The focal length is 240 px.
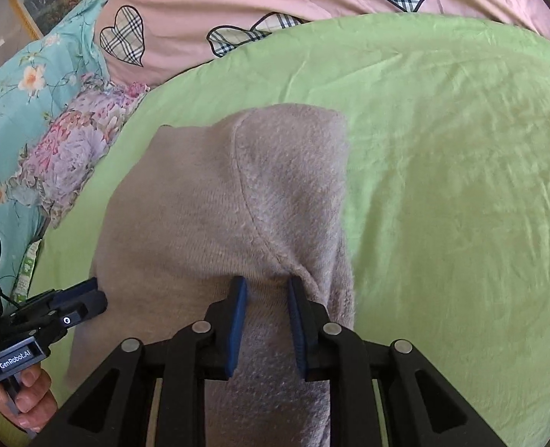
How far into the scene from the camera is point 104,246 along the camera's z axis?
0.159 meters

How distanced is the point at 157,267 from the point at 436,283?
16.2 cm

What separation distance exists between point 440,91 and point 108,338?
0.361 m

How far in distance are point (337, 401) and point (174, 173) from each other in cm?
17.9

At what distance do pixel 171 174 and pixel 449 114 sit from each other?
25.0cm

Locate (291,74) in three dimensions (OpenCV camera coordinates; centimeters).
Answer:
(2.3, -19.1, 26.4)

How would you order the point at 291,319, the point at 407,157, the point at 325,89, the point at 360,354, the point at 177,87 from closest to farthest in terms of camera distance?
the point at 360,354
the point at 291,319
the point at 407,157
the point at 325,89
the point at 177,87

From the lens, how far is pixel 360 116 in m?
0.200

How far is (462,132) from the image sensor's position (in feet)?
0.472

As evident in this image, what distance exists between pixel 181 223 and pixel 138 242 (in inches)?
1.52

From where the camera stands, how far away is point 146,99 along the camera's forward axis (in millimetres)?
474

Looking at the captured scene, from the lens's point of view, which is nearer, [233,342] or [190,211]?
[233,342]

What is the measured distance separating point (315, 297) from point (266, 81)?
0.286 meters

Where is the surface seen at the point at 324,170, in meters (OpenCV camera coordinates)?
(0.028, -0.030, 0.131)

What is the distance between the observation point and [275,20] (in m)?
0.312

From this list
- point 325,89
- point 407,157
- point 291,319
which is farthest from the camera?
point 325,89

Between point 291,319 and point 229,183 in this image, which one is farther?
point 229,183

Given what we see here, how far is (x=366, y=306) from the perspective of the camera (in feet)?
0.385

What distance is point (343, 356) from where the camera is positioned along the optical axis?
0.063 metres

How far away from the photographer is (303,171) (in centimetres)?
13.3

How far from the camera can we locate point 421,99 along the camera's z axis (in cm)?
17.9

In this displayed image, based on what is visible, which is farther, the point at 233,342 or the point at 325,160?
the point at 325,160

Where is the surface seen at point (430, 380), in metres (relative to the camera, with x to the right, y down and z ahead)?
(0.048, 0.048, 0.050)
